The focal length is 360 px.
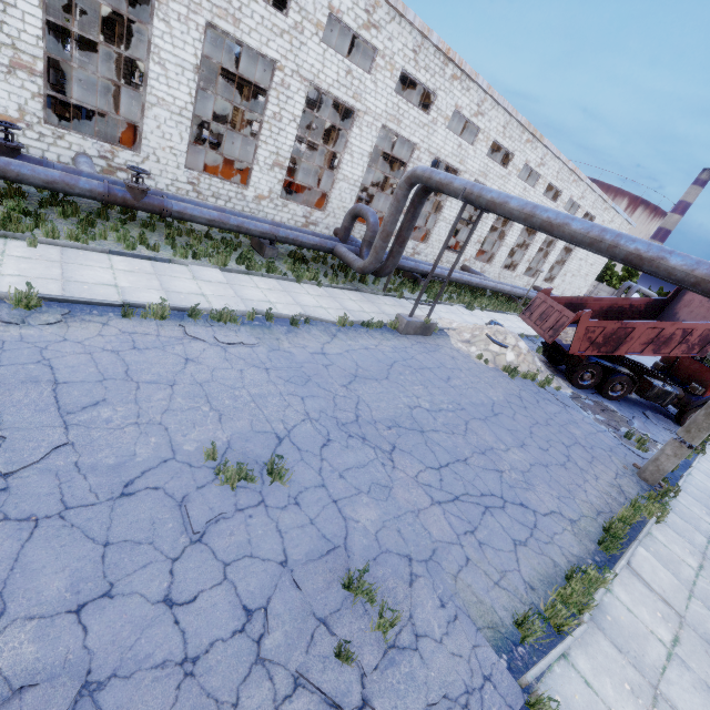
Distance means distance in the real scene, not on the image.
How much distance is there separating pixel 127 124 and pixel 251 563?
19.1m

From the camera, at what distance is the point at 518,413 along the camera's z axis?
10852 millimetres

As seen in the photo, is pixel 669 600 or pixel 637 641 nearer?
pixel 637 641

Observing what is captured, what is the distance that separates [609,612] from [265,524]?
558 centimetres

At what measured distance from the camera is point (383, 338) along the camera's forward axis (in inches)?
470

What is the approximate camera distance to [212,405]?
246 inches

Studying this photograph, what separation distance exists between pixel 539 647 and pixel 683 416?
1667cm

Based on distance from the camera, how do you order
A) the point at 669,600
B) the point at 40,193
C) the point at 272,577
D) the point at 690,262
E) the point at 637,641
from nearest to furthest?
the point at 272,577, the point at 637,641, the point at 669,600, the point at 690,262, the point at 40,193

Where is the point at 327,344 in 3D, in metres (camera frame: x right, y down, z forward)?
(-0.77, -0.30, 10.00)

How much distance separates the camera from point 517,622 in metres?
4.75

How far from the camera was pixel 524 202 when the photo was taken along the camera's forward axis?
9.73 m

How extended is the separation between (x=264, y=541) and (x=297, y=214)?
17729 mm

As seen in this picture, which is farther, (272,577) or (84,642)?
(272,577)

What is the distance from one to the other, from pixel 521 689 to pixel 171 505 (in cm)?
472

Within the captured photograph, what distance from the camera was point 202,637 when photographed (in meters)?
3.47

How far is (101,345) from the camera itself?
6.49m

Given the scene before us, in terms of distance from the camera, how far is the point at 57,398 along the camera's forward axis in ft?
17.0

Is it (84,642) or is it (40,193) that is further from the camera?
(40,193)

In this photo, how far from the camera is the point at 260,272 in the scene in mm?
12570

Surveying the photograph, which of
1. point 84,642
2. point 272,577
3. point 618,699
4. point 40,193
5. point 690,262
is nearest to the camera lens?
point 84,642

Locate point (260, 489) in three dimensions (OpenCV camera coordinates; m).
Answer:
(-1.37, 1.95, 5.14)

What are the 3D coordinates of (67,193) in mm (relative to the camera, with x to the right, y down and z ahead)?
(-8318, -4664, 10258)

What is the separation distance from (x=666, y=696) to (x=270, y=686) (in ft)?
17.5
